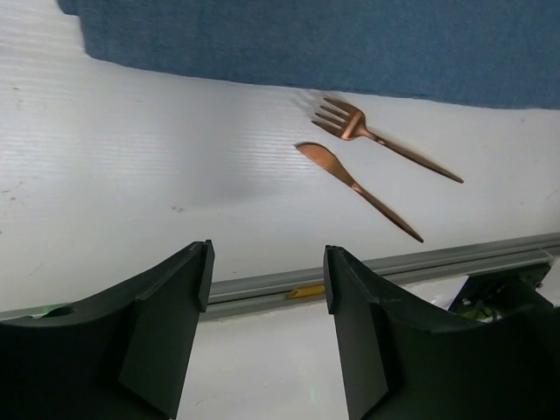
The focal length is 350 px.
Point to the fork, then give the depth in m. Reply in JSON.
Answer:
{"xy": [385, 144], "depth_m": 0.300}

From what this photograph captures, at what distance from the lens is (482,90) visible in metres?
0.290

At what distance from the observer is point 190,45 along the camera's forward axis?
19.7 cm

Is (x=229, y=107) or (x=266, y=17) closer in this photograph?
(x=266, y=17)

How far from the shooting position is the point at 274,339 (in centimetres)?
39.6

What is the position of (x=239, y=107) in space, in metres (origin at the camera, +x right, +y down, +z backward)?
(-0.028, -0.073, -0.236)

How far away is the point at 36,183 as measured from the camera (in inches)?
8.53

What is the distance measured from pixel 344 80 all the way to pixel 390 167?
0.108 metres

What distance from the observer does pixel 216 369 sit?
38.9cm

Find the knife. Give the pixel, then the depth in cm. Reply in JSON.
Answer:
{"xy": [359, 187], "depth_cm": 31.8}

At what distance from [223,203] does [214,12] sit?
135 mm

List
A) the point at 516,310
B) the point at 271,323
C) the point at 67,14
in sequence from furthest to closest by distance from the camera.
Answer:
the point at 516,310
the point at 271,323
the point at 67,14

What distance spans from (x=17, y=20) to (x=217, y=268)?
0.216m

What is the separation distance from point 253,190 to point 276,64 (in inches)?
3.89

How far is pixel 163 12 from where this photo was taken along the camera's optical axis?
7.26 inches

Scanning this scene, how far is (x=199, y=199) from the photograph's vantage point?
0.873ft

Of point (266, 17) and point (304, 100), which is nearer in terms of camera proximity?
point (266, 17)

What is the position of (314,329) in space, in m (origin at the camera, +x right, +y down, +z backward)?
(0.041, 0.140, -0.413)

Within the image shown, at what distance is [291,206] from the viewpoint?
0.302 m
